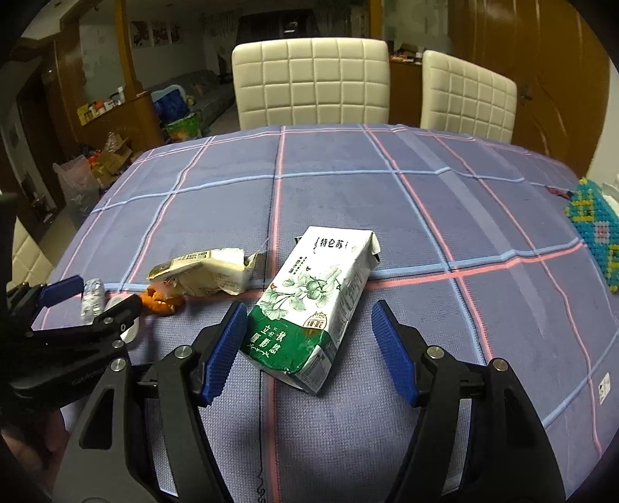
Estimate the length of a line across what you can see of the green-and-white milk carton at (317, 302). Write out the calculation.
Physical size ~ 5.2 cm
Opposite edges: (271, 282), (352, 317)
Size in the image = sqrt((352 - 271)**2 + (317 - 282)**2) = 88 px
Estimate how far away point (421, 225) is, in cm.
22.7
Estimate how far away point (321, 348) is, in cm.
10.7
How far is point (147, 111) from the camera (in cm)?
149.5
